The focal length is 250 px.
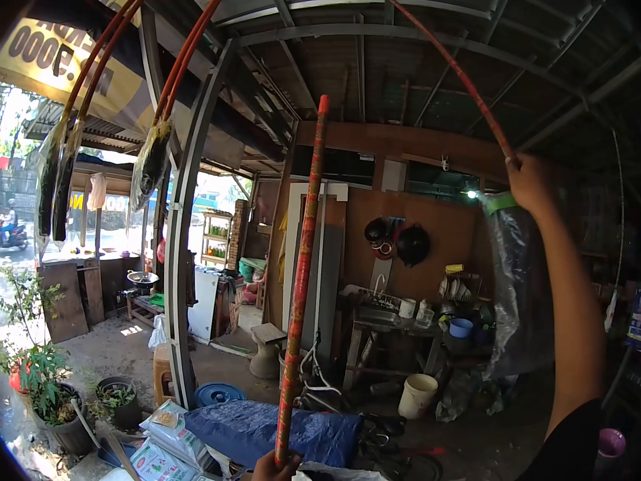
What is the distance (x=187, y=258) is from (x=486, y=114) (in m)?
1.351

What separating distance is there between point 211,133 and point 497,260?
173.1 centimetres

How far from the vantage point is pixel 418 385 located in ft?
5.677

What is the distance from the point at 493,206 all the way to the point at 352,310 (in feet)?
7.469

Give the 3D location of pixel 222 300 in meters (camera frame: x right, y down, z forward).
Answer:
(-1.250, 0.760, 2.903)

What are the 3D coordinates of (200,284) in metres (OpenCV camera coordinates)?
(-1.544, 0.563, 2.866)

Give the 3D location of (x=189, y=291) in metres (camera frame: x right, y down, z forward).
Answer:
(-0.720, 0.278, 1.195)

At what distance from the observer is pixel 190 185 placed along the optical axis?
42.58 inches

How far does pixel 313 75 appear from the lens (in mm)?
1730

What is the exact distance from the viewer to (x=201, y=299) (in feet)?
9.333

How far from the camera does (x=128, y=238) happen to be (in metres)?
3.159

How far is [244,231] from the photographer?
553.7cm

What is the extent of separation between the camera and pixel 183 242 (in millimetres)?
1116

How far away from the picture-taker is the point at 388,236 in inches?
95.86

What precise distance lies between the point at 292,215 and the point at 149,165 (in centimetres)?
215.7

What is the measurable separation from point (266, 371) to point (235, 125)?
218.8cm

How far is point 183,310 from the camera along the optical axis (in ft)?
3.658

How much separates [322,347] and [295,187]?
1678mm
